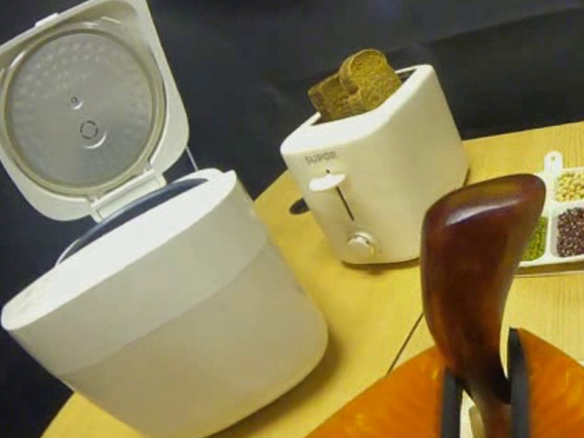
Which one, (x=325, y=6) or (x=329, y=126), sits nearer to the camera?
(x=329, y=126)

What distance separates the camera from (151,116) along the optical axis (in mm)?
490

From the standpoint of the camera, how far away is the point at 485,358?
0.10 m

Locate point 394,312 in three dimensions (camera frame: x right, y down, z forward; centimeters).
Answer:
(8.9, 10.0, 40.1)

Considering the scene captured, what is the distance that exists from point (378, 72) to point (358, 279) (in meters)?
0.26

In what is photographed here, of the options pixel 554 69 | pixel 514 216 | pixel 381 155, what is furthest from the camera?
pixel 554 69

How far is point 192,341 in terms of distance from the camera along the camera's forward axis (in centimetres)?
30.1

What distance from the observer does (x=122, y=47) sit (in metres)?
0.44

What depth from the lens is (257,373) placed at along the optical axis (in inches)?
12.89

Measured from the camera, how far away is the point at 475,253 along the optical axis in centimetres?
8.6

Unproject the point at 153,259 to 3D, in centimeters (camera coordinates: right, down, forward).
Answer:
(-9.2, 3.1, 27.7)

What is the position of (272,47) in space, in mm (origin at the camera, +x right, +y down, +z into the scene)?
(-60, -380, 848)

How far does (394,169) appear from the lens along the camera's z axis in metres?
0.40

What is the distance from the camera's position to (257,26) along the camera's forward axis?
2.738 ft

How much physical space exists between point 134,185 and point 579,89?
26.83 inches

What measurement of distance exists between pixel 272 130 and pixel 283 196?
0.819ft

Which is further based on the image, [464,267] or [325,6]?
[325,6]

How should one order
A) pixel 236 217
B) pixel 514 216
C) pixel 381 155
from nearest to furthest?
1. pixel 514 216
2. pixel 236 217
3. pixel 381 155

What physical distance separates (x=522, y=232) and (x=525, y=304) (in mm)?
290

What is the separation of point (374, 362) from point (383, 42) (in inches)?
24.62

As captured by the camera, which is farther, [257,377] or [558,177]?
[558,177]

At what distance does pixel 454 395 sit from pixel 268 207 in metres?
0.69

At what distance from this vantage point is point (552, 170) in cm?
44.7
